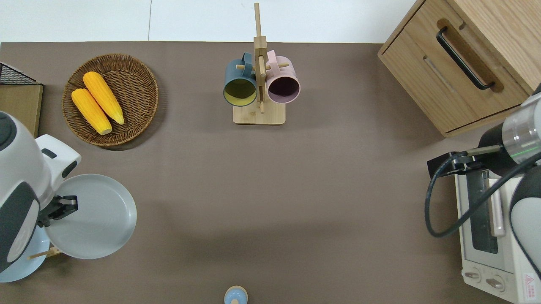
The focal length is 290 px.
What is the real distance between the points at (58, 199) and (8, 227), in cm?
22.9
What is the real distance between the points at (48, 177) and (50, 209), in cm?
9.8
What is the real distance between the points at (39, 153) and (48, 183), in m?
0.068
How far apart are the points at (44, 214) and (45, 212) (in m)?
0.004
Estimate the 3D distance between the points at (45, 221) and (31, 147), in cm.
28.1
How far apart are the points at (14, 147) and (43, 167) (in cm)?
9.6
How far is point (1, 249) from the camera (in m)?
0.294
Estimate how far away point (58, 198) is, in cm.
50.7
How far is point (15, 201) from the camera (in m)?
0.312
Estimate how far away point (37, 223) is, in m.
0.540
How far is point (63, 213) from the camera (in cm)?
53.2
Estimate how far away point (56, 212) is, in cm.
54.3
